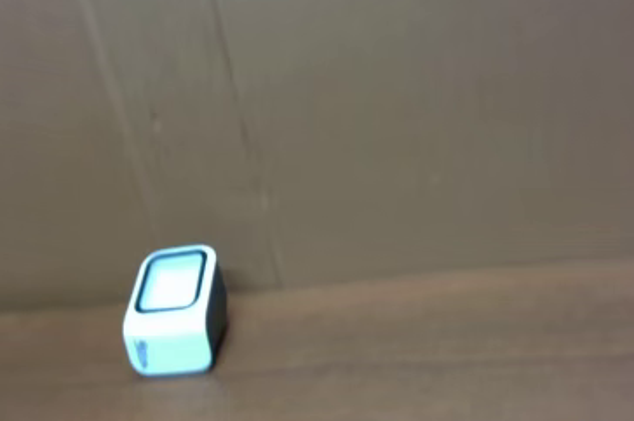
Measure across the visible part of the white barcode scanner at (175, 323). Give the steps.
True size ≈ 14.0 cm
Endpoints: (175, 247), (175, 373)
Size in the image = 373 - 247 = 126 px
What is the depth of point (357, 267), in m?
0.679
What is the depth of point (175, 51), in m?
0.603
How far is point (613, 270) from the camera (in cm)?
58.9
